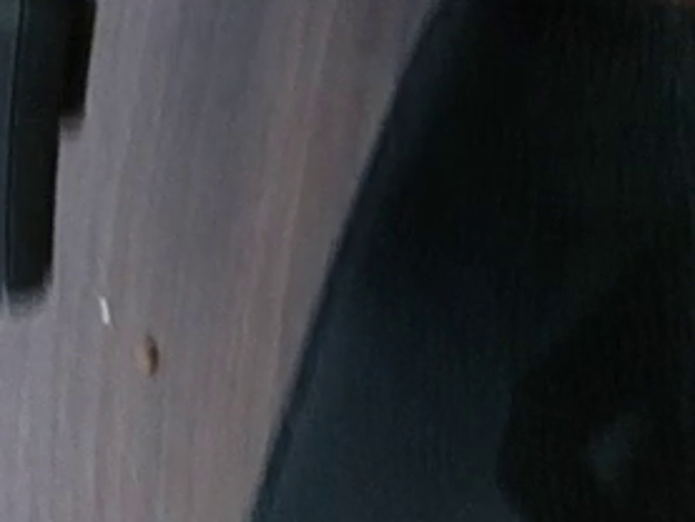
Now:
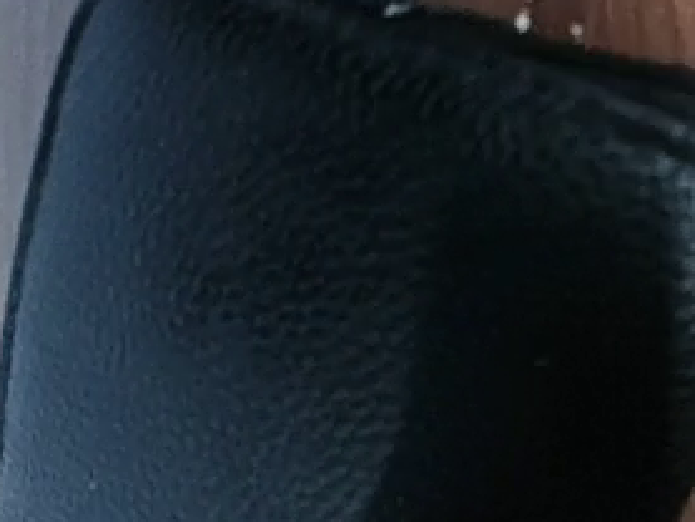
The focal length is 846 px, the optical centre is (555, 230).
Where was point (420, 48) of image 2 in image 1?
moved
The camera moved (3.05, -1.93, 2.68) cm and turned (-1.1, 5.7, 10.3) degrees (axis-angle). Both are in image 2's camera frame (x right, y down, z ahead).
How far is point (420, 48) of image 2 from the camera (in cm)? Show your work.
Same point in image 1: it moved, so can't triangulate
Depth ≈ 9.2 cm
